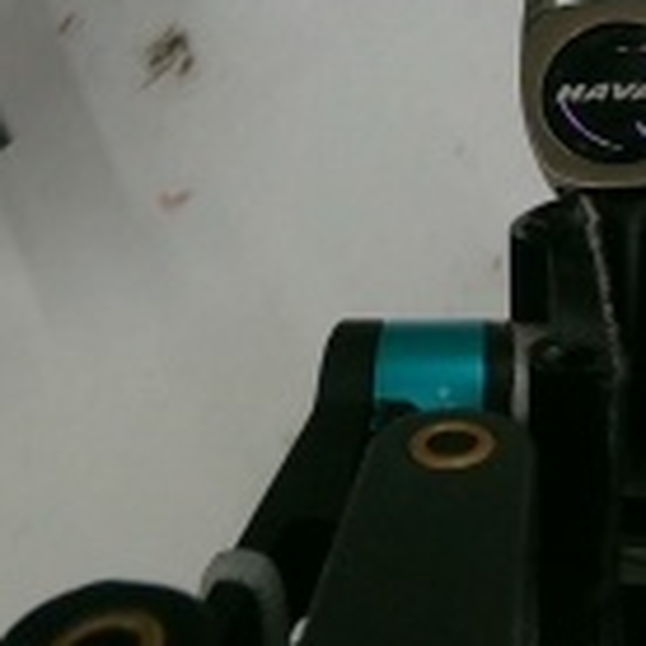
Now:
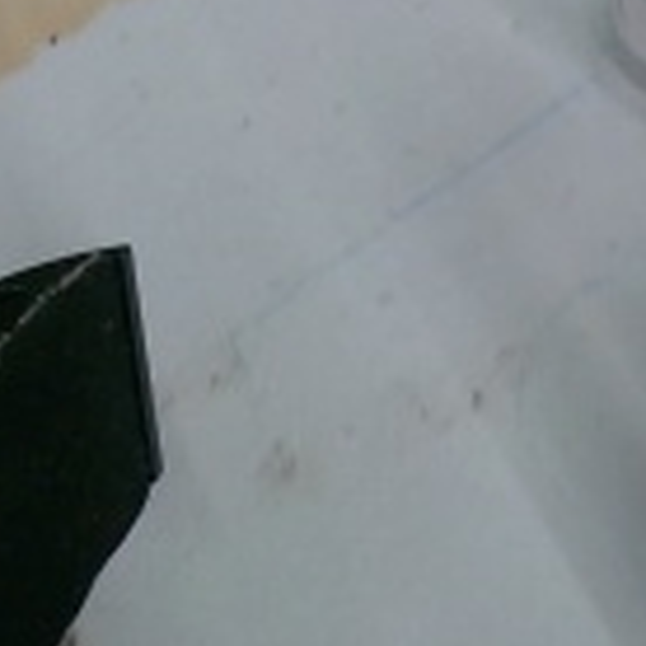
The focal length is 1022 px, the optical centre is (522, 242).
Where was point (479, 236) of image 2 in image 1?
out of view
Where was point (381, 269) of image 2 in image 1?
out of view
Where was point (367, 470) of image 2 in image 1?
out of view
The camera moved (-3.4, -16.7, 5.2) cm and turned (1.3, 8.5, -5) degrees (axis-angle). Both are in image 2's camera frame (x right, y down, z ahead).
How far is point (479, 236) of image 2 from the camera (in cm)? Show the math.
In image 1: out of view, so can't triangulate
Estimated depth ~ 29.3 cm
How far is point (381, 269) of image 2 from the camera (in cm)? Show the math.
In image 1: out of view, so can't triangulate
Estimated depth ~ 29.4 cm
